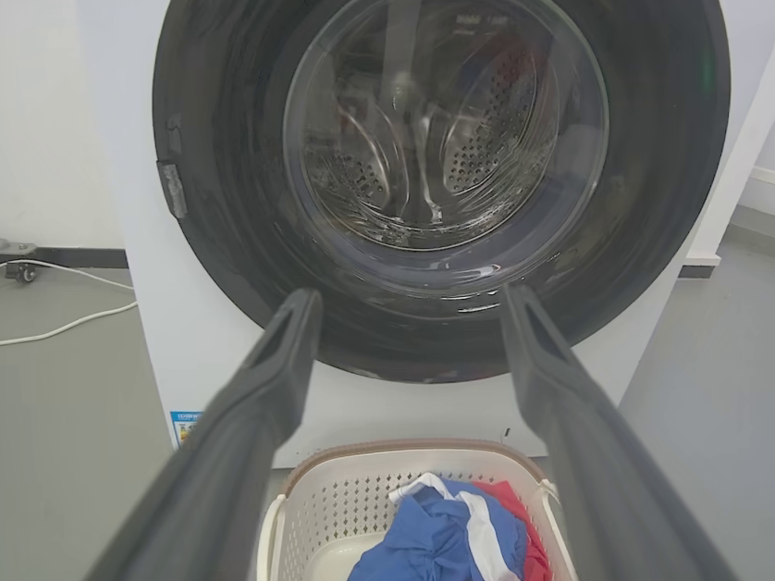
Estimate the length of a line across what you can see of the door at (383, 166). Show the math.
Actual size ≈ 47.9 cm
Opposite edges: (158, 166), (714, 166)
Size in the image = 714 - 158 = 556 px
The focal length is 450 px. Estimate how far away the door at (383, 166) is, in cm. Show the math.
Depth = focal length * actual size / size in the image = 450 * 47.9 / 556 = 38.8 cm
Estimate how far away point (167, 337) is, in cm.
48.7
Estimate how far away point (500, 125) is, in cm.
46.2
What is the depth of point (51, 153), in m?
0.906
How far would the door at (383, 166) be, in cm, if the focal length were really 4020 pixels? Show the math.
Depth = focal length * actual size / size in the image = 4020 * 47.9 / 556 = 346.3 cm
